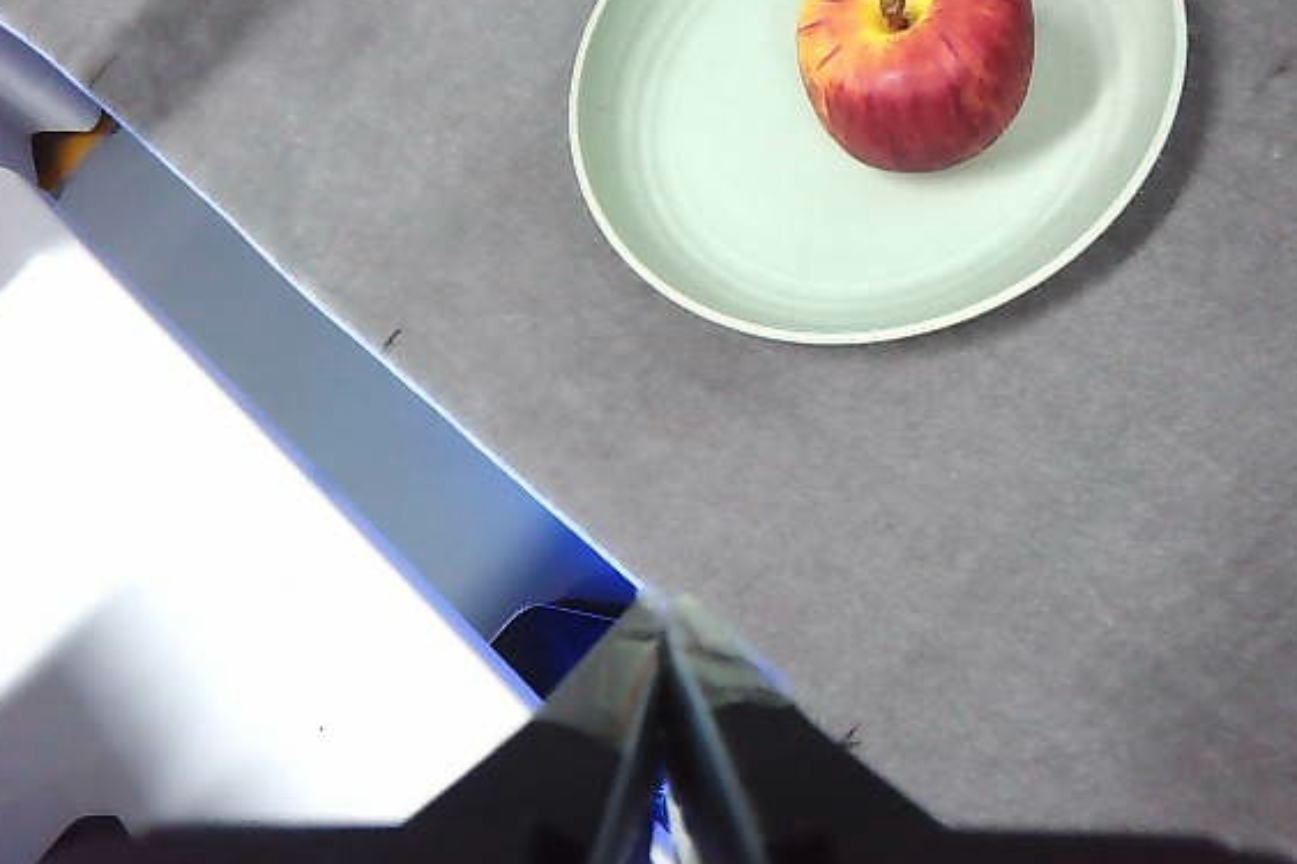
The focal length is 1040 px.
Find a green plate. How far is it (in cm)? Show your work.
Position in the image: (717, 178)
Edges: (570, 110), (1176, 110)
Size in pixels = 1176 - 570 = 606 px
Physical size ≈ 19.5 cm
Distance from the camera = focal length * physical size / size in pixels = 1040 * 19.5 / 606 = 33.5 cm
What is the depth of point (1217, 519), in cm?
29.3
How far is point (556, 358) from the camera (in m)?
0.368
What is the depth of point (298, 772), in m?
0.356
